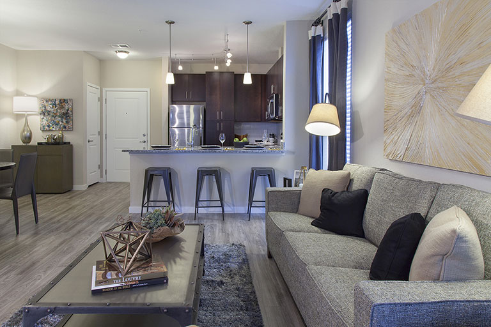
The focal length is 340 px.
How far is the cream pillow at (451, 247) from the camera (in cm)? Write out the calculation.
Edge pixels: (410, 265), (484, 265)
True size ≈ 26.1 cm
Apparent size = 484 − 410 = 74 px
Depth = focal length × true size / apparent size = 340 × 26.1 / 74 = 119.9 cm
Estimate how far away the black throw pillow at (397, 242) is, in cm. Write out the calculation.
Edge pixels: (409, 213), (386, 280)
True size ≈ 30.8 cm
Apparent size = √((409 − 386)² + (280 − 213)²) = 71 px
Depth = focal length × true size / apparent size = 340 × 30.8 / 71 = 147.5 cm
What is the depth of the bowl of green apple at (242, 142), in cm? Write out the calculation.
Edge pixels: (233, 143), (249, 142)
True size ≈ 26.0 cm
Apparent size = √((249 − 233)² + (143 − 142)²) = 16 px
Depth = focal length × true size / apparent size = 340 × 26.0 / 16 = 552.5 cm
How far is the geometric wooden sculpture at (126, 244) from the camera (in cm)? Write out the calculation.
Edge pixels: (125, 222), (125, 275)
True size ≈ 26.0 cm
Apparent size = 275 − 222 = 53 px
Depth = focal length × true size / apparent size = 340 × 26.0 / 53 = 166.8 cm
